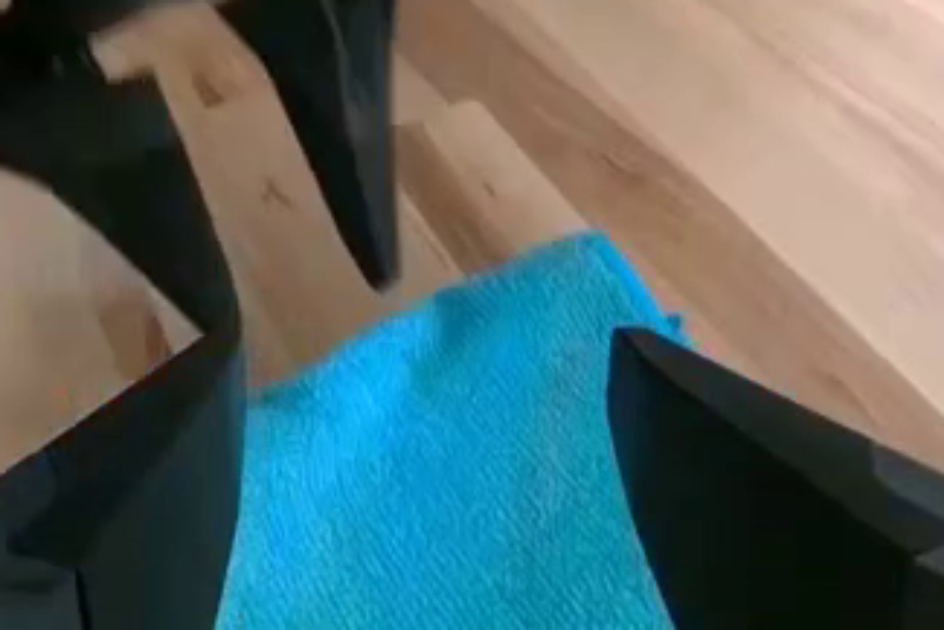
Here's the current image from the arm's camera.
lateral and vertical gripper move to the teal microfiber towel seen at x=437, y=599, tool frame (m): right by 0.011 / down by 0.103
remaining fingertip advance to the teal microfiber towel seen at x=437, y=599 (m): 0.074
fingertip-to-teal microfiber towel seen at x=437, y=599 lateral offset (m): right by 0.011
